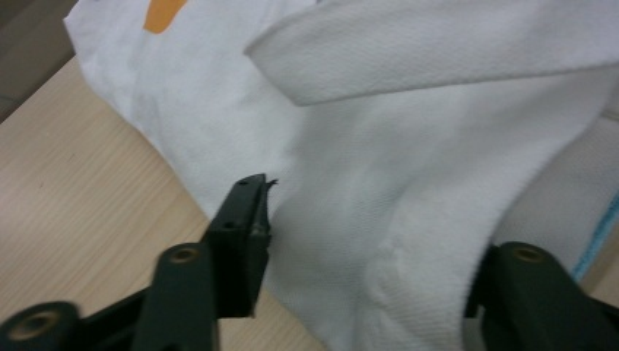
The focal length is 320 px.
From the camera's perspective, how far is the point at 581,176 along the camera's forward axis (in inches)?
3.50

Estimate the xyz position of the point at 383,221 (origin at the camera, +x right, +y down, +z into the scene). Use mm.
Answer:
(22, 14, 96)

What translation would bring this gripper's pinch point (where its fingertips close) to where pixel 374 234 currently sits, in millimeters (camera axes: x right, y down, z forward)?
(10, 10, -18)

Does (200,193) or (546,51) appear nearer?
(546,51)

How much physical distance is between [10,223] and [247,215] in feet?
0.948

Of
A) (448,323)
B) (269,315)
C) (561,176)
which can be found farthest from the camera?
(269,315)

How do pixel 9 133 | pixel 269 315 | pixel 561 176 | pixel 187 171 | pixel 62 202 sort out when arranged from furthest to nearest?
pixel 9 133 > pixel 62 202 > pixel 187 171 > pixel 269 315 > pixel 561 176

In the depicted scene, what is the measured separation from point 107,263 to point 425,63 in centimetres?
20.6

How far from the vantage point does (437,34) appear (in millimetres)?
74

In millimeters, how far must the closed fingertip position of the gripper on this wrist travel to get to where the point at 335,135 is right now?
26

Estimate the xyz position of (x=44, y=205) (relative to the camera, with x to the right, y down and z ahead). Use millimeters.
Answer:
(-212, 24, 251)

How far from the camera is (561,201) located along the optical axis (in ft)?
0.290

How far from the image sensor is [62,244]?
0.217 meters

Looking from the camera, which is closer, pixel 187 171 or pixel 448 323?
pixel 448 323

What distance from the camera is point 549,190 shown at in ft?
0.293

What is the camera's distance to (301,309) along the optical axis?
0.105 meters

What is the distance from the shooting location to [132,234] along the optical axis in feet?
0.636

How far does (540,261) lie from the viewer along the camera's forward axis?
6.6 cm

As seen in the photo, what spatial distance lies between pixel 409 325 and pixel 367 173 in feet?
0.166

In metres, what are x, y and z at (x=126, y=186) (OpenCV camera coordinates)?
(-0.128, 0.007, 0.220)

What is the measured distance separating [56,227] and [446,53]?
276 millimetres

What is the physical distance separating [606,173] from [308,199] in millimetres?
88

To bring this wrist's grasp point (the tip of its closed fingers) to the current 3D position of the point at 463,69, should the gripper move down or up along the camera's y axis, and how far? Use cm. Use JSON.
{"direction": "up", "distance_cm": 3.2}

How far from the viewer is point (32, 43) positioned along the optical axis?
1274 mm

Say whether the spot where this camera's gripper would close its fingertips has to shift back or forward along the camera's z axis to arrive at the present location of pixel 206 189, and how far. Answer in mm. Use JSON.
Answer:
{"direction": "forward", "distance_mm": 52}

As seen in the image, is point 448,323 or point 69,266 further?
point 69,266

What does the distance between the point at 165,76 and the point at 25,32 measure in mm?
1550
